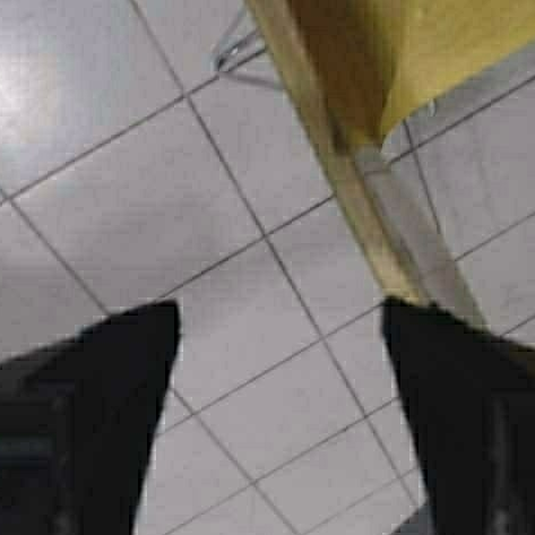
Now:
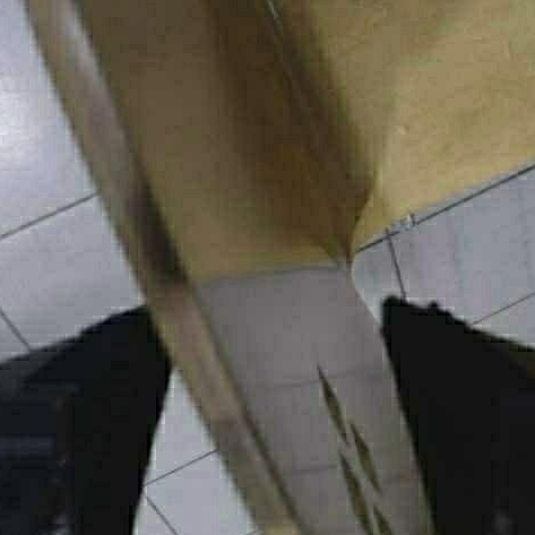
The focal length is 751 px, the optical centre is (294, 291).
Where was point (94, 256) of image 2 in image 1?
[135, 188]
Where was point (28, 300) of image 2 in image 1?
[78, 236]
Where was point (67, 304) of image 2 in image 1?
[114, 238]
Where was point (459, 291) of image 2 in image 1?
[487, 199]
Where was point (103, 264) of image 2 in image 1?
[144, 195]
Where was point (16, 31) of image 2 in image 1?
out of view
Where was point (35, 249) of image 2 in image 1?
[80, 185]
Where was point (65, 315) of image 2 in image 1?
[113, 248]
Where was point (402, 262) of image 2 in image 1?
[429, 174]
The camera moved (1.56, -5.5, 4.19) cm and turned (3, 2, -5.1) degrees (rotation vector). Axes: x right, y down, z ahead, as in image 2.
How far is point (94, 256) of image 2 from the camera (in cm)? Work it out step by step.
Match in image 1: (135, 188)
Lens distortion: small
Without the rotation = (135, 188) rotated by (-3, -2, 5.1) degrees = (117, 212)
Disparity in y = 212 - 256 = -44 px
Pixels from centre = 212 - 291 = -79 px
Depth = (focal length × move down - pixels from centre × move ahead) / disparity = (751 × (-5.5) - (-79) × 4.19) / (-44) = (-4130.5 - (-331.01)) / (-44) = -3799.49 / (-44) = 86.4 cm
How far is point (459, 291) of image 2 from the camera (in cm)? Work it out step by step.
Match in image 1: (487, 199)
Lens distortion: small
Without the rotation = (487, 199) rotated by (-3, -2, 5.1) degrees = (464, 255)
Disparity in y = 255 - 291 = -36 px
Pixels from centre = 255 - 291 = -36 px
Depth = (focal length × move down - pixels from centre × move ahead) / disparity = (751 × (-5.5) - (-36) × 4.19) / (-36) = (-4130.5 - (-150.84)) / (-36) = -3979.66 / (-36) = 110.5 cm
